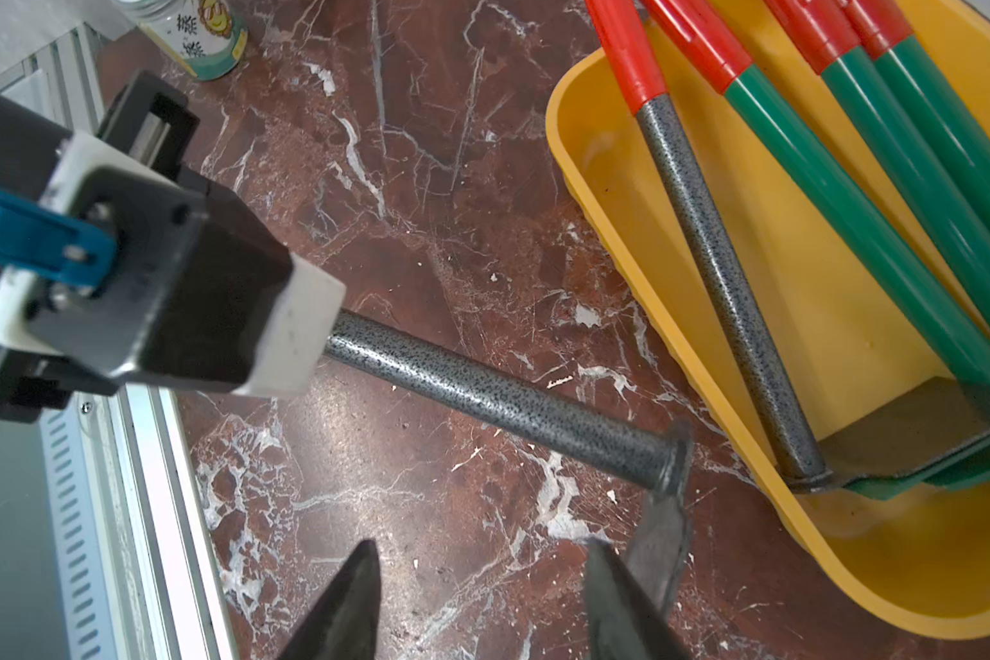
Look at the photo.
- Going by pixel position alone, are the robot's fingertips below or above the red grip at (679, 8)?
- In the image, the robot's fingertips are below the red grip at (679, 8).
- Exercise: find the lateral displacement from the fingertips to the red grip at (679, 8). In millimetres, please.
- I'd say 124 mm right.
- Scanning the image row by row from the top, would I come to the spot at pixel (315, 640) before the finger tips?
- No.
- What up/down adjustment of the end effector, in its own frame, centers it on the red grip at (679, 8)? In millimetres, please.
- Move 126 mm up.
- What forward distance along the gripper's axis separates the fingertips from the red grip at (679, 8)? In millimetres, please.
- I'd say 263 mm.
